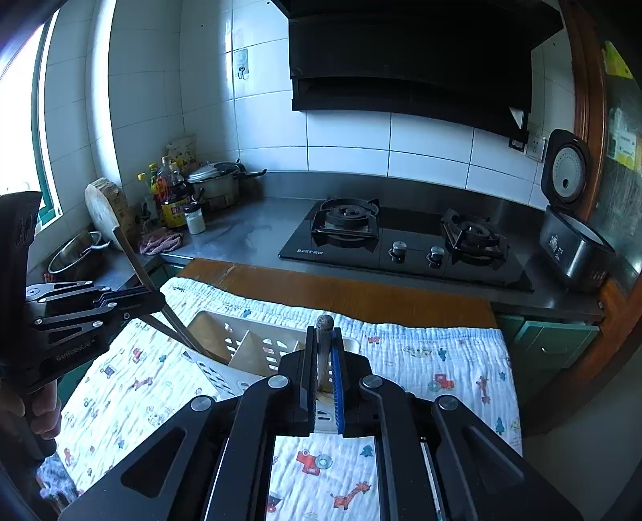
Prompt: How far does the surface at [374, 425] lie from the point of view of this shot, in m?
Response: 0.065 m from the camera.

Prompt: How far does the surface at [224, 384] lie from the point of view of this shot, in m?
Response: 0.264 m from the camera.

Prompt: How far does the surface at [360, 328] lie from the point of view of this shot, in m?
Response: 0.434 m from the camera.

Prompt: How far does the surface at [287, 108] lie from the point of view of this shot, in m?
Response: 0.831 m from the camera.

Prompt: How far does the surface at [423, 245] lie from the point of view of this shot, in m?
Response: 0.703 m from the camera.

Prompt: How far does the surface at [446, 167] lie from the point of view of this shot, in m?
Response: 0.812 m from the camera.

